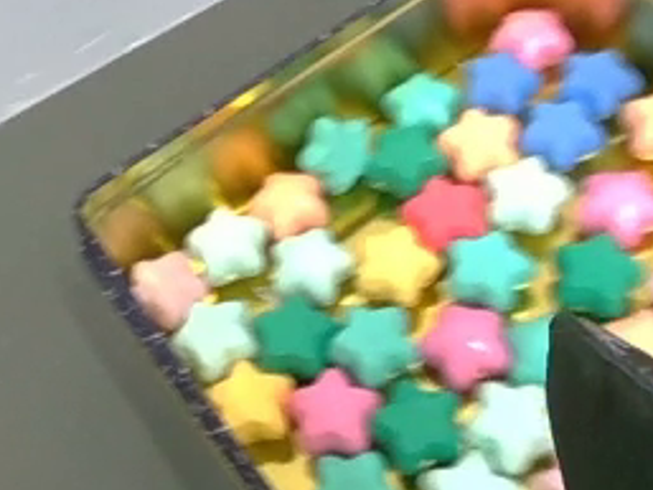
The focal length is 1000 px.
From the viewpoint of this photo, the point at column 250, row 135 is 28.8 centimetres away.
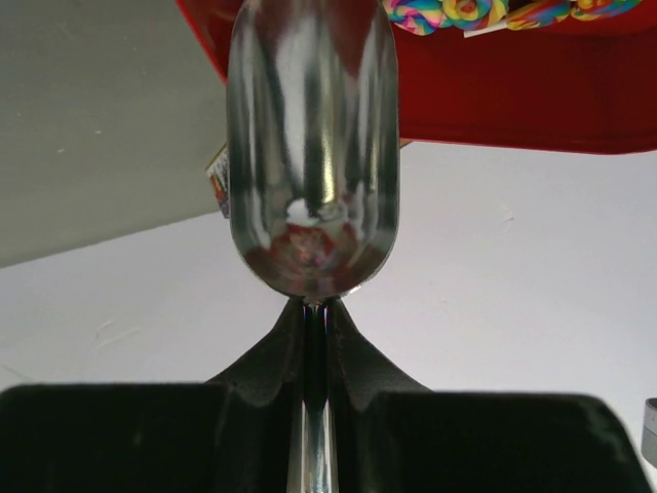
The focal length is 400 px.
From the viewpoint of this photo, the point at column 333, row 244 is 11.6 centimetres away.
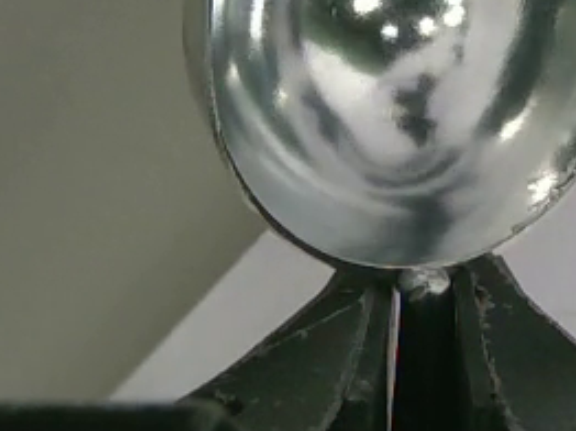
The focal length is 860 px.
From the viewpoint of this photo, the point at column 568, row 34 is 12.3 centimetres away.
